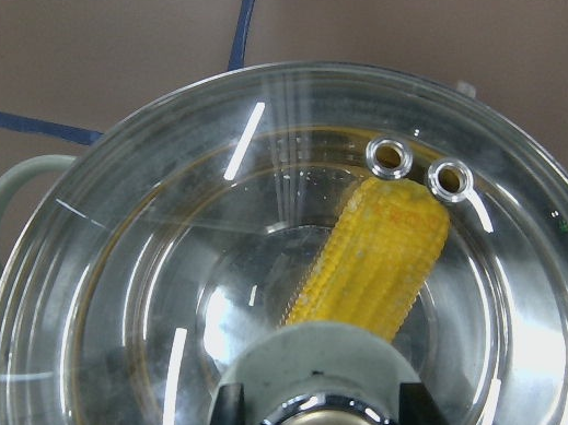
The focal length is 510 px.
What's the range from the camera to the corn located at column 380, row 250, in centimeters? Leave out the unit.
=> 22.6
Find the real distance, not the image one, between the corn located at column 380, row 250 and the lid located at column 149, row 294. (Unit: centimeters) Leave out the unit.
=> 12.0
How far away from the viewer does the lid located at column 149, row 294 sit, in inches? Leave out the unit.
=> 10.3
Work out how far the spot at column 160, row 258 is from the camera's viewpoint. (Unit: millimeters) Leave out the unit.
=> 259
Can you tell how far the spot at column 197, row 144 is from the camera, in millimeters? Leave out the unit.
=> 222
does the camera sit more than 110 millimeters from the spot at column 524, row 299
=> yes
